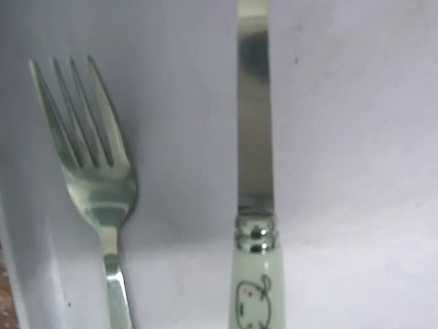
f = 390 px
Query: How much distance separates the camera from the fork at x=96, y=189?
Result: 13.3 centimetres.
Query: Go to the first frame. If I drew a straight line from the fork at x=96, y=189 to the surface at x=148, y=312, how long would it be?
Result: 4.8 centimetres.
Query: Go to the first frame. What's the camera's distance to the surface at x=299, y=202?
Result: 13.5 centimetres.
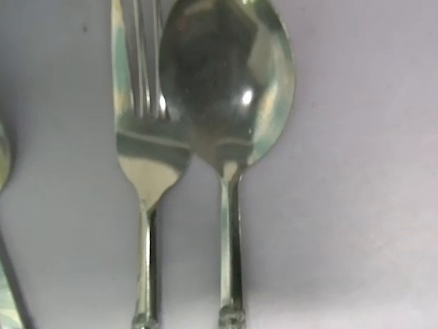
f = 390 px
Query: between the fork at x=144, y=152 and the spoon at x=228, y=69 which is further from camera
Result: The fork.
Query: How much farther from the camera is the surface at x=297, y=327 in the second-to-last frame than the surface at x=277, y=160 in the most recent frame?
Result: 3.0 centimetres.
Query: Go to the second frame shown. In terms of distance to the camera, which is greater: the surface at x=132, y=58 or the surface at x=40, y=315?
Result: The surface at x=40, y=315.
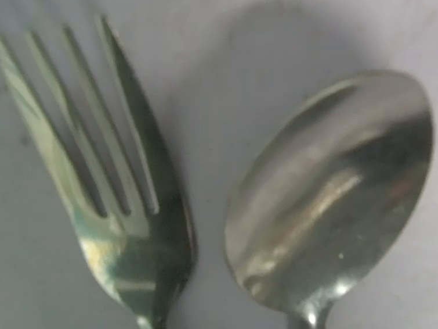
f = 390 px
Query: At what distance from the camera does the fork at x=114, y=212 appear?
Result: 7.8 centimetres.
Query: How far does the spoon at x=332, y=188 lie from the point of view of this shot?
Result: 6.9 centimetres.
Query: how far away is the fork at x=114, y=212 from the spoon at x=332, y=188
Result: 4.2 centimetres.
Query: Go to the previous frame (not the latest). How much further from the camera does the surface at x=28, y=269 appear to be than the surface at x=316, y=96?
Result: 2.5 centimetres.
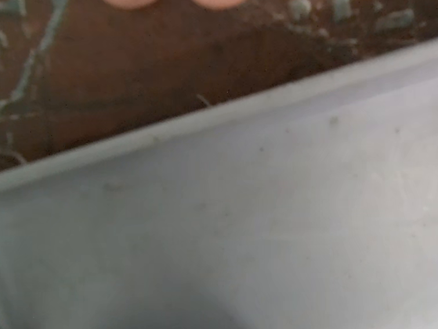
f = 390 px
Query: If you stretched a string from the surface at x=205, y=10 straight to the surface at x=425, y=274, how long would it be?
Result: 7.6 centimetres.
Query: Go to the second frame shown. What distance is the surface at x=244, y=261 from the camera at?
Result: 12.6 centimetres.
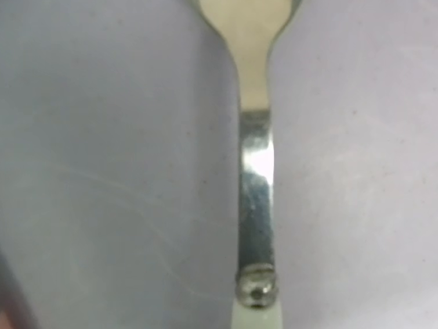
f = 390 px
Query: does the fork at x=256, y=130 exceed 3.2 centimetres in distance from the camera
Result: Yes.
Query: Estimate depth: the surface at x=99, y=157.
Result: 8.3 centimetres.
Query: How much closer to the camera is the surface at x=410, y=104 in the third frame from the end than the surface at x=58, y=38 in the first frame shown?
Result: 6.1 centimetres.
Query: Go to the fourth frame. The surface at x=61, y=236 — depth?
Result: 9.1 centimetres.
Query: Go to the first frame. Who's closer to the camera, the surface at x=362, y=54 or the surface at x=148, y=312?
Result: The surface at x=362, y=54.
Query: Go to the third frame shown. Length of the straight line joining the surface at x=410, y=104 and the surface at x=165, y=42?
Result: 4.3 centimetres.
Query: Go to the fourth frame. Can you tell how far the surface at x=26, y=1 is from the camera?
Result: 8.0 centimetres.
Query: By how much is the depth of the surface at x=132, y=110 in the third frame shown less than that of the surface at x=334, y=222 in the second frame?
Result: 4.8 centimetres.
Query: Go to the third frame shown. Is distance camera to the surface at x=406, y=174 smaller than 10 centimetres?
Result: Yes.
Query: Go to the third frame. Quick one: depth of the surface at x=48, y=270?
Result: 8.6 centimetres.
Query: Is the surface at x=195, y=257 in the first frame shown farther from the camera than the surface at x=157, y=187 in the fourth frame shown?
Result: Yes.
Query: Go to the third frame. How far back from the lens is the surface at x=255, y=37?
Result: 6.5 centimetres.
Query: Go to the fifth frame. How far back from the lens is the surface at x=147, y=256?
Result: 9.1 centimetres.
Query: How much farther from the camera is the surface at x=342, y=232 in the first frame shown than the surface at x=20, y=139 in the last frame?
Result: 5.6 centimetres.
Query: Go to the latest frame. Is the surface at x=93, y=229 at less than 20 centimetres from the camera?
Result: Yes.
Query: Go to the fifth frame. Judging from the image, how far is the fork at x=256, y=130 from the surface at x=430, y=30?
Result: 4.1 centimetres.
